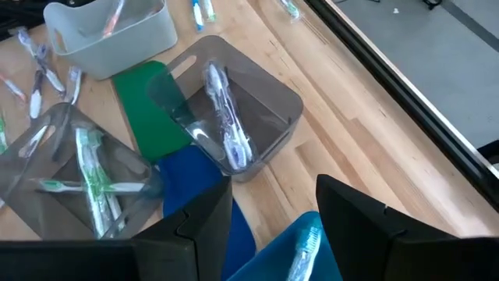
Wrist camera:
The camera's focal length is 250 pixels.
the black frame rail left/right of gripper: right
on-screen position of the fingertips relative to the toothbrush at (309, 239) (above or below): above
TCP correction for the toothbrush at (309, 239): right by 5.2 centimetres / down by 15.0 centimetres
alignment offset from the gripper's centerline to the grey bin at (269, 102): right by 1.3 centimetres / down by 3.2 centimetres
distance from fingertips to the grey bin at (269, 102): 31.1 centimetres
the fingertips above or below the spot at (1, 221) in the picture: above
